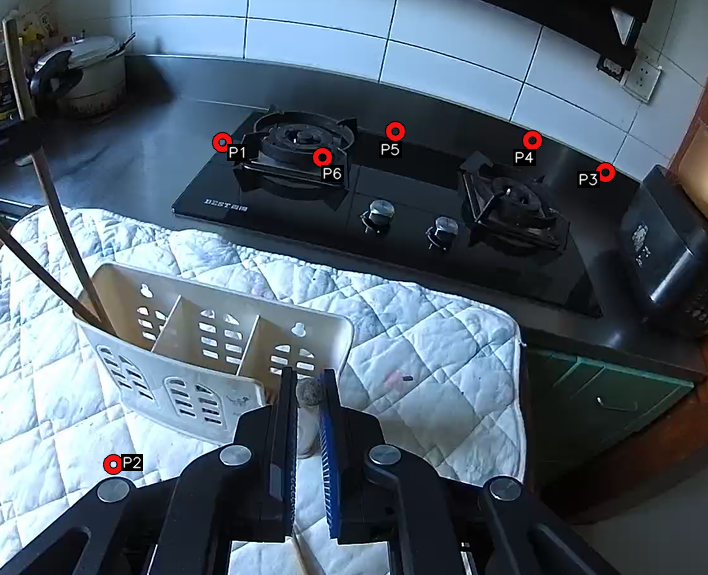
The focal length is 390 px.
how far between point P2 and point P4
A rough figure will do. Approximately 1000 mm.
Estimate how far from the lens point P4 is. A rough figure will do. 835 mm from the camera.
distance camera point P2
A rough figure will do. Somewhere near 277 mm.
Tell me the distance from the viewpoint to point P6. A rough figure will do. Somewhere near 667 mm.
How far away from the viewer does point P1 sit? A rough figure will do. It's 718 mm away.
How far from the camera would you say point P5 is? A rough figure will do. It's about 877 mm away.
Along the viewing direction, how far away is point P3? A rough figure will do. About 846 mm from the camera.
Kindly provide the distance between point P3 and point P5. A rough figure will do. Straight line: 573 mm.
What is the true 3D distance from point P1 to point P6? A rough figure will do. It comes to 220 mm.
